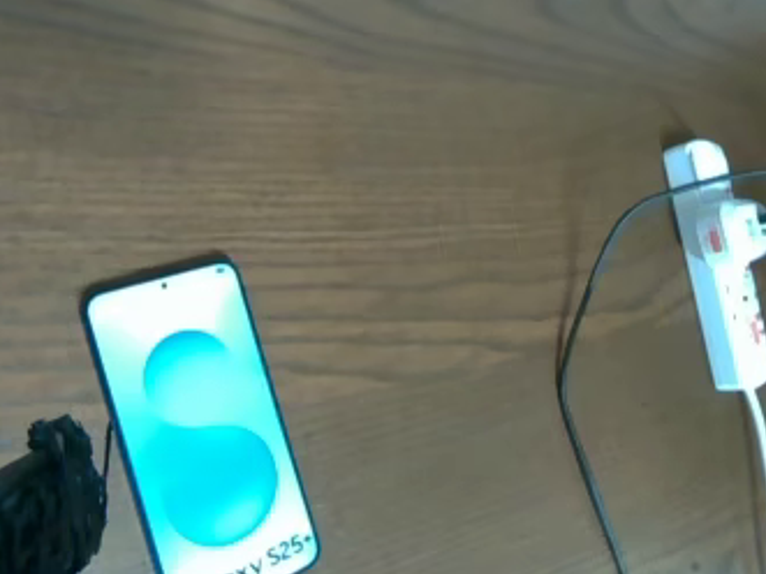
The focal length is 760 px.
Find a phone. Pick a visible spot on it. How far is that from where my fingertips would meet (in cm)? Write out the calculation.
Where the fingertips would meet: at (435, 493), depth ~ 9.5 cm
Phone: at (167, 318), depth ~ 35.2 cm
Ahead = object depth - fingertip depth = 35.2 - 9.5 = 25.7 cm
Right of the fingertips ~ -12.8 cm
Down from the fingertips ~ 0.9 cm
Distance = sqrt(ahead**2 + right**2 + down**2) = sqrt(25.7**2 + (-12.8)**2 + 0.9**2) = 28.7 cm
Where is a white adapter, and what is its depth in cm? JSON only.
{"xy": [727, 237], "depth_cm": 57.3}
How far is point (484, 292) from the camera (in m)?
0.484
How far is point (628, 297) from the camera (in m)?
0.568
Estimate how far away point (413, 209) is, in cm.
46.2
